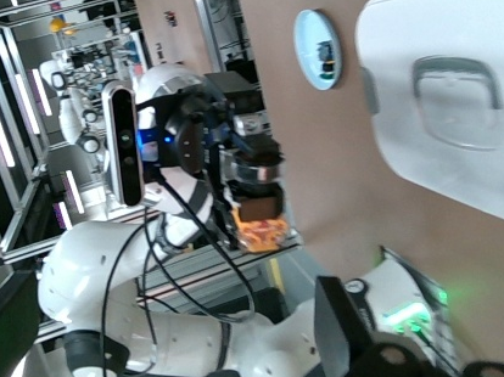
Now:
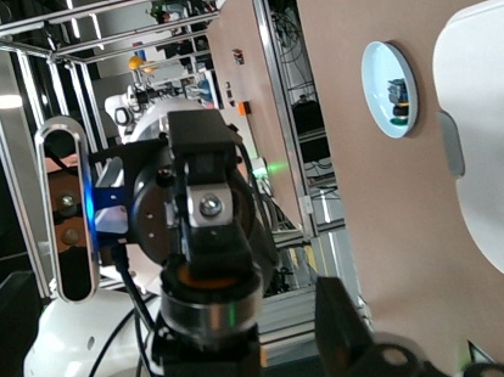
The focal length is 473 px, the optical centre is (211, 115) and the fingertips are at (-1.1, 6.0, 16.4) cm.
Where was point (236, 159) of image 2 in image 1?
[259, 100]
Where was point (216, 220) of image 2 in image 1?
[254, 131]
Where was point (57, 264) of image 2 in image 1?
[117, 183]
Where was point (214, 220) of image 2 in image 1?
[253, 131]
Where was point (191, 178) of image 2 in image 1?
[236, 110]
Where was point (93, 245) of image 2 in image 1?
[142, 167]
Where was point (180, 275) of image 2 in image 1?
[241, 160]
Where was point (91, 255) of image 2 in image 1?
[142, 175]
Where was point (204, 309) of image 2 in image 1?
[258, 170]
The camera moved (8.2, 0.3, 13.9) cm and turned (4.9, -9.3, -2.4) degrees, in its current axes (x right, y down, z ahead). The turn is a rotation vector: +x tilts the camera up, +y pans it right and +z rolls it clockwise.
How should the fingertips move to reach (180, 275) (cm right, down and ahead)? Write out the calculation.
Same point in image 1: (241, 160)
Lens distortion: small
Without the rotation = (241, 160) rotated by (-4.9, 9.3, 2.4) degrees = (318, 206)
Shift in x = 318 − 180 = 138 px
Pixels from centre = 318 − 211 = 107 px
Depth = (focal length × move right − pixels from centre × move ahead) / shift = (473 × 8.2 − 107 × 13.9) / 138 = (3878.6 − 1487.3) / 138 = 2391.3 / 138 = 17.3 cm
Right of the camera = (x − centre x) × depth / focal length = (180 − 211) × 17.3 / 473 = -1.1 cm
Down from the camera = (y − centre y) × depth / focal length = (275 − 115) × 17.3 / 473 = 5.9 cm
From the fingertips = (right, down, depth) − fingertips = (-1.1, 5.9, 17.3) − (-1.1, 6.0, 16.4) = (0.0, -0.1, 0.9) cm
Between the fingers? maybe
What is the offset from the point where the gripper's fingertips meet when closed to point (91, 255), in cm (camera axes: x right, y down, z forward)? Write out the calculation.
Same point in image 1: (142, 175)
Lens distortion: small
Without the rotation = (142, 175) rotated by (-4.9, 9.3, 2.4) degrees = (216, 214)
Shift in x = 216 − 91 = 125 px
Pixels from centre = 216 − 211 = 5 px
Depth = (focal length × move right − pixels from centre × move ahead) / shift = (473 × 8.2 − 5 × 13.9) / 125 = (3878.6 − 69.5) / 125 = 3809.1 / 125 = 30.5 cm
Right of the camera ≈ -7.7 cm
Down from the camera ≈ 9.2 cm
From the fingertips = (right, down, depth) − fingertips = (-7.7, 9.2, 30.5) − (-1.1, 6.0, 16.4) = (-6.6, 3.2, 14.1) cm
Between the fingers? no
